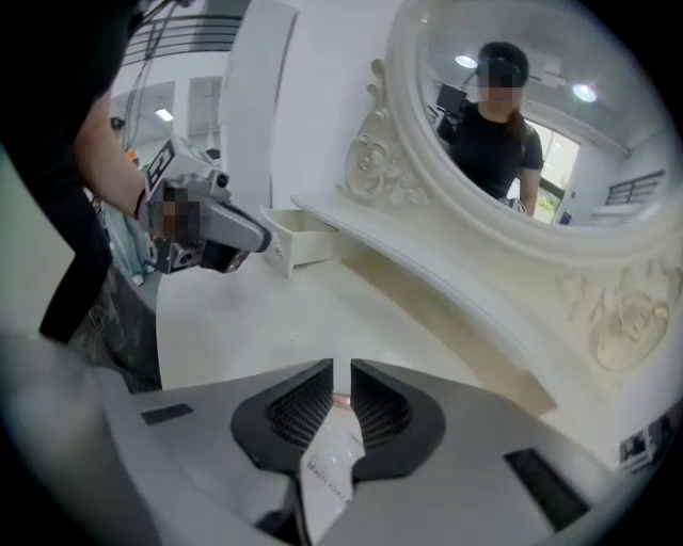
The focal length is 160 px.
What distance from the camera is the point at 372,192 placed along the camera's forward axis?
308 mm

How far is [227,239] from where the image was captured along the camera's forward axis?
130 millimetres

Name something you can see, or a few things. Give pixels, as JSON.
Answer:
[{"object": "slim white makeup tube", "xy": [329, 465]}]

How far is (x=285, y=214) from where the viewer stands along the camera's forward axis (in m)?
0.337

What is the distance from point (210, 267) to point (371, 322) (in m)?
0.231

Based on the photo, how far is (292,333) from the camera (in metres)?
0.182

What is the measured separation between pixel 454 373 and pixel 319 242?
0.916ft

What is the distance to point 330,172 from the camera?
44.6 centimetres

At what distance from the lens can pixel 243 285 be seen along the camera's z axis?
228 mm

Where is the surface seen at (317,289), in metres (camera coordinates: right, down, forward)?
(-0.036, 0.020, 0.247)

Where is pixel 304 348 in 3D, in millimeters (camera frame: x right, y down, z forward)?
(-41, 80, 170)

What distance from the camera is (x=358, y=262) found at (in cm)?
32.3

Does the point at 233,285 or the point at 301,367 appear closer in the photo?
the point at 301,367

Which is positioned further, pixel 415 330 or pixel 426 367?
pixel 415 330

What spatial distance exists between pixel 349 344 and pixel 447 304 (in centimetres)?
19.3

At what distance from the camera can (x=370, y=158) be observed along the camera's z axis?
0.267m

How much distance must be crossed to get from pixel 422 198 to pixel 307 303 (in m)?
0.250

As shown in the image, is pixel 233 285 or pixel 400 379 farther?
pixel 233 285
